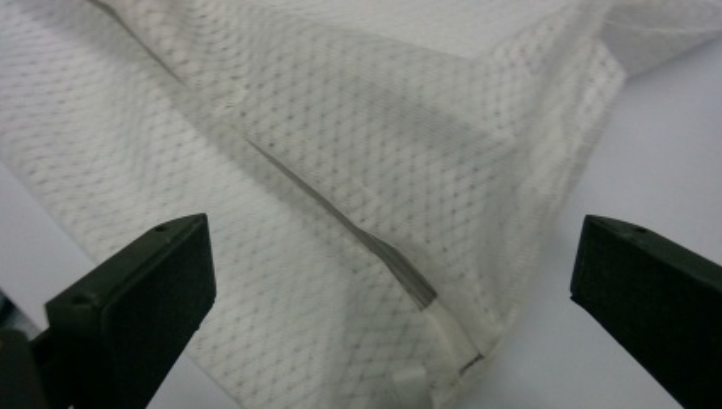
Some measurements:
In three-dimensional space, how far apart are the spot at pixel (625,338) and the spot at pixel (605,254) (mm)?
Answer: 18 millimetres
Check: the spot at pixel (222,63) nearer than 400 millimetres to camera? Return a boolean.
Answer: True
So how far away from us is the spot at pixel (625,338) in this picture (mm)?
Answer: 77 millimetres
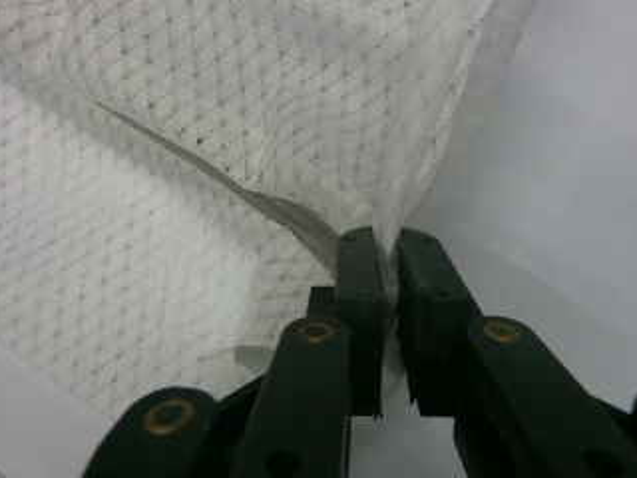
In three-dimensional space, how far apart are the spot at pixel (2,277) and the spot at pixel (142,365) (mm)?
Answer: 60 millimetres
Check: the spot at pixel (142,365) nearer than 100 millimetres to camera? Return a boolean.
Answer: False
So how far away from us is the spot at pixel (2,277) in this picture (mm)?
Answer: 153 millimetres
